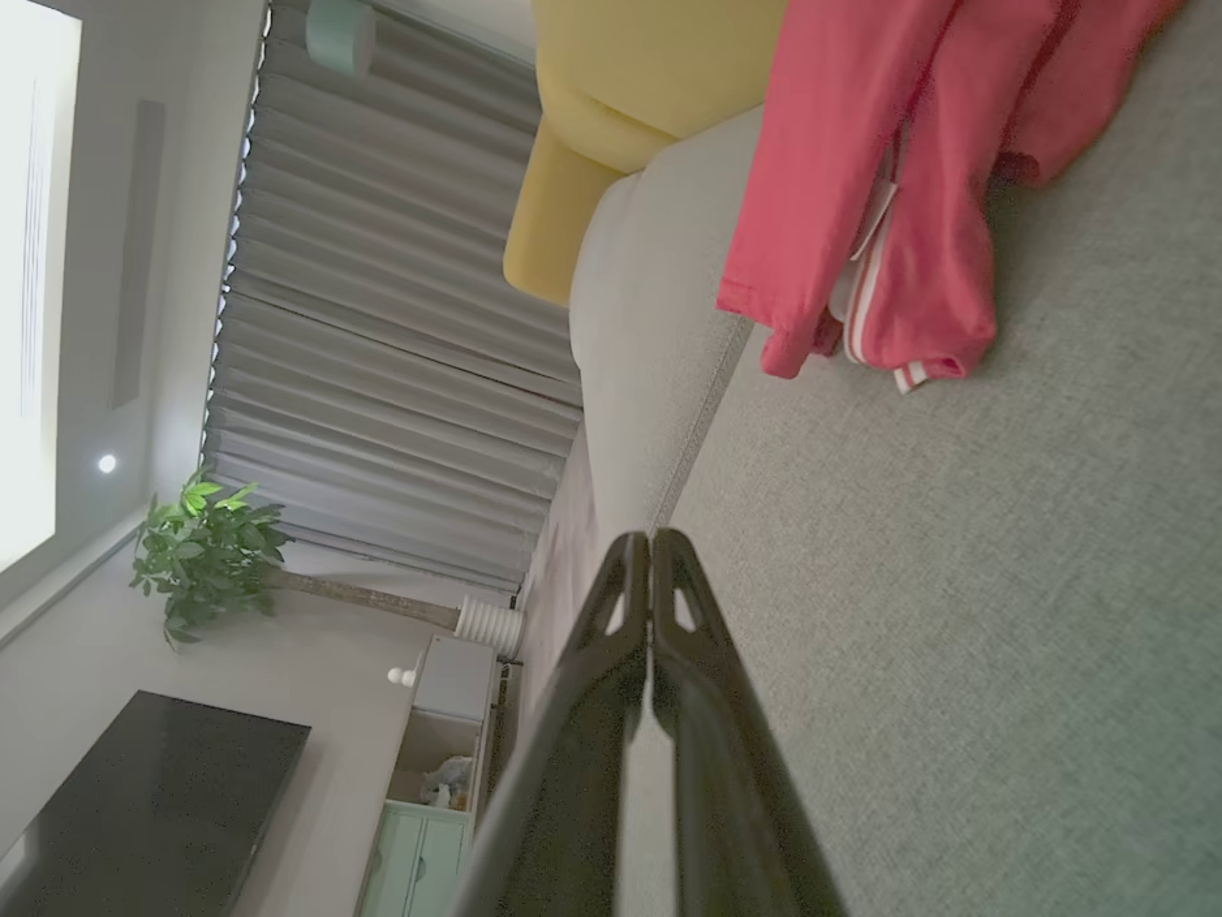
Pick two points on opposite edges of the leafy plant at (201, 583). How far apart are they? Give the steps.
Physical span ≈ 75.0 cm
Endpoints: (187, 642), (225, 491)
Span in pixels = sqrt((225 - 187)^2 + (642 - 491)^2) = 156 px
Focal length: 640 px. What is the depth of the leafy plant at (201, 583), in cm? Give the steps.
Distance = focal length * physical span / span in pixels = 640 * 75.0 / 156 = 307.7 cm
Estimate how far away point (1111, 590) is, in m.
0.134
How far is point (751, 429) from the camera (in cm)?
33.4
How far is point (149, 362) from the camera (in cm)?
333.0
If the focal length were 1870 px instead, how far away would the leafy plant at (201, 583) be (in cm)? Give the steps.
Distance = focal length * physical span / span in pixels = 1870 * 75.0 / 156 = 899.0 cm
